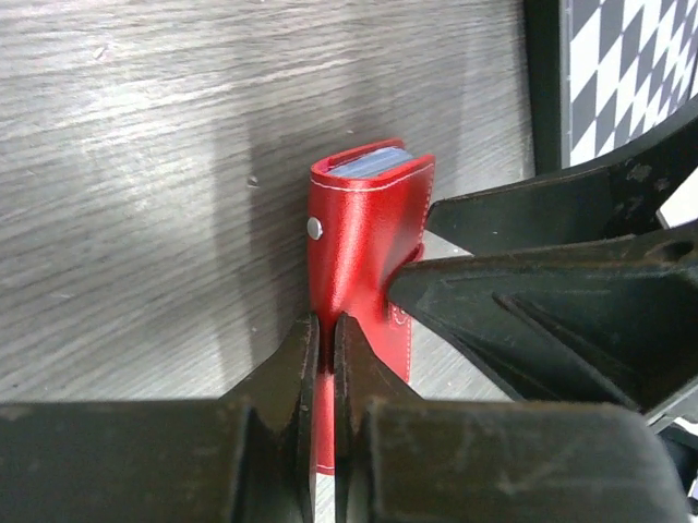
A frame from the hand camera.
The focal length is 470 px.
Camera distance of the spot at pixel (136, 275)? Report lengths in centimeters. ~12.5 cm
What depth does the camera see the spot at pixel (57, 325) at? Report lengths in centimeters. ~11.3 cm
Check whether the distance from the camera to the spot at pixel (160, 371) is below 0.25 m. yes
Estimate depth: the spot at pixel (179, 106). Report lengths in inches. ~4.7 in
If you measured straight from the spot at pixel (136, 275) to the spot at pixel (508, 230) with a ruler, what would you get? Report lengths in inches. ~5.9 in
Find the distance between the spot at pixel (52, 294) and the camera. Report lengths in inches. ~4.3 in
